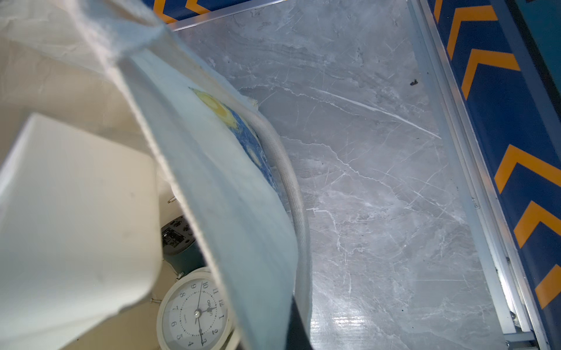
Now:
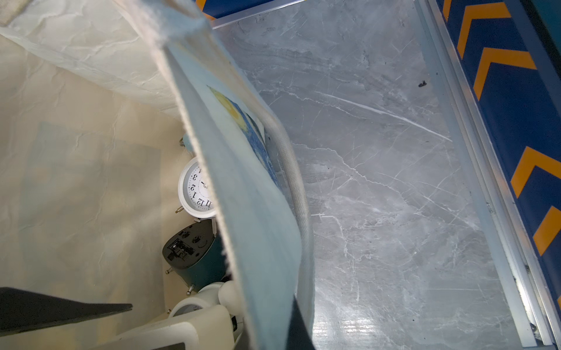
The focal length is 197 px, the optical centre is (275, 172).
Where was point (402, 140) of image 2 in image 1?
[394, 137]
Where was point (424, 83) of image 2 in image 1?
[416, 82]
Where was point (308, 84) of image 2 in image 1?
[304, 80]
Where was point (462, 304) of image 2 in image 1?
[448, 294]
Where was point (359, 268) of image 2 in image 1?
[351, 261]
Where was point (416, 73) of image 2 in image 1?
[408, 72]
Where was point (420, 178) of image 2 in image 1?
[410, 174]
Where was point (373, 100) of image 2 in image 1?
[367, 97]
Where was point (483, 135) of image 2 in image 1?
[470, 133]
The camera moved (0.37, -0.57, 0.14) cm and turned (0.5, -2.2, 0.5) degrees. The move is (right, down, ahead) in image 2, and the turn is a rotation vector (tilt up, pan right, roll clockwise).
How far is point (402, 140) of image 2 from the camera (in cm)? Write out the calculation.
In image 1: (394, 137)
Lens distortion: small
Corrected for the turn = (394, 137) rotated by (-0.5, 2.2, -0.5) degrees = (404, 137)
Disparity in y = 137 − 140 = -3 px, too small to triangulate
Estimated depth ≈ 32.7 cm
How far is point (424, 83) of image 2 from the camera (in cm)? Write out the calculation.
In image 1: (416, 82)
Lens distortion: small
Corrected for the turn = (416, 82) rotated by (-0.5, 2.2, -0.5) degrees = (426, 80)
Disparity in y = 80 − 83 = -3 px, too small to triangulate
Estimated depth ≈ 33.7 cm
